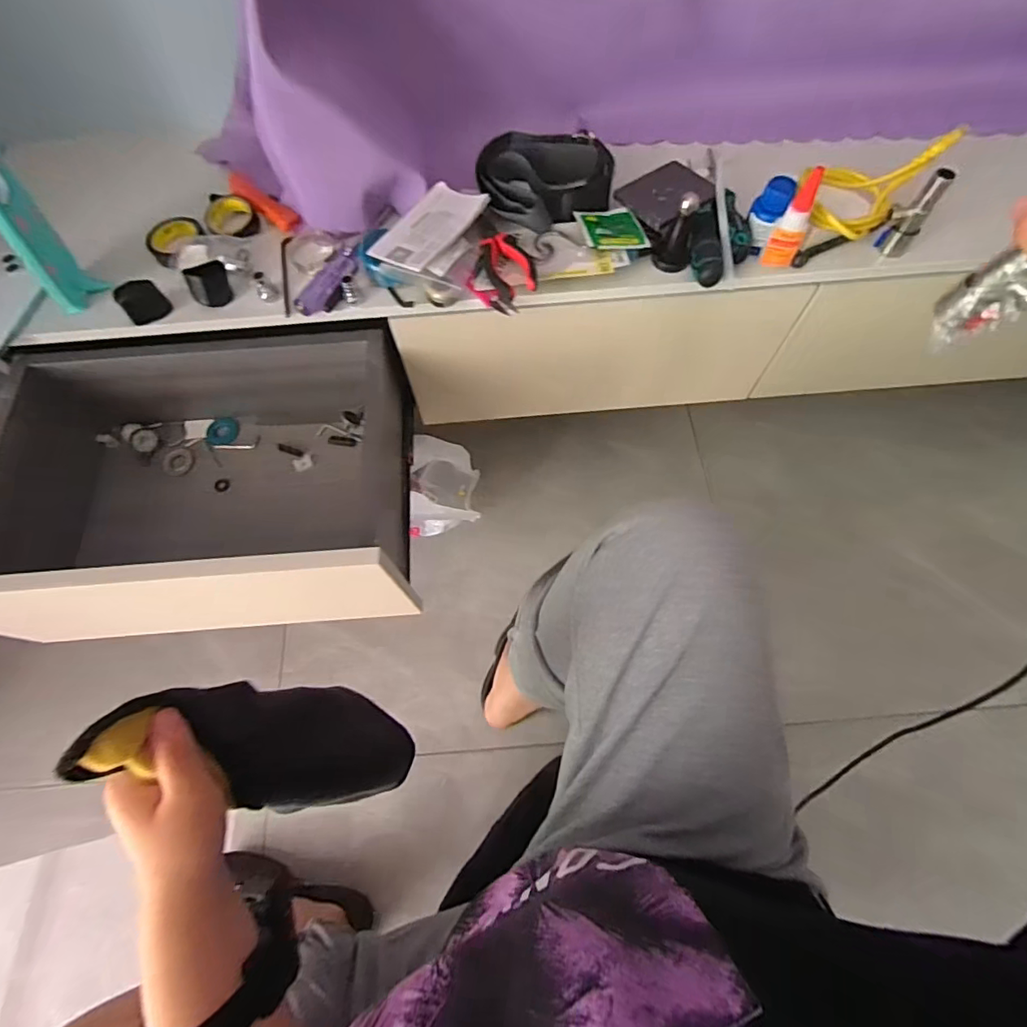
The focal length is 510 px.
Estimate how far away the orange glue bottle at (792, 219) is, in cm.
53.3
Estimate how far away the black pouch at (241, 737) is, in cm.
39.9
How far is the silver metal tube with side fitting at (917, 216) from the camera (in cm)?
54.7
